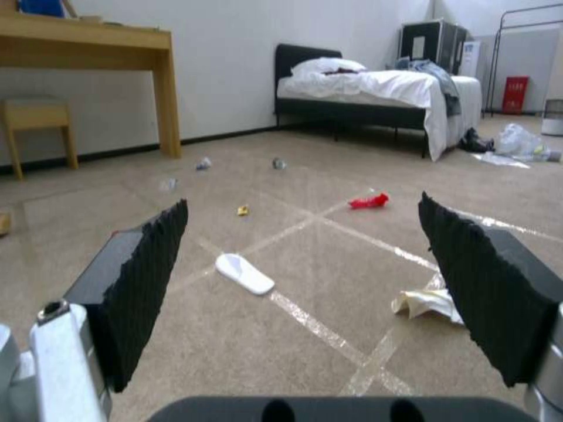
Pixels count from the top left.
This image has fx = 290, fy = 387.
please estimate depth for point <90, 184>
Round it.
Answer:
1.9 m
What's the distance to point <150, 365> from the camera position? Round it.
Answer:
0.7 m
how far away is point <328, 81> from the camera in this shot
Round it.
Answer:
3.3 m
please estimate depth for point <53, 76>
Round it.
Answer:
2.2 m
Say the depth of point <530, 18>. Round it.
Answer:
5.4 m
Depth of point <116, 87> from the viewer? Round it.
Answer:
2.5 m
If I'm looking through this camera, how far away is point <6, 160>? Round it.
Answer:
2.1 m
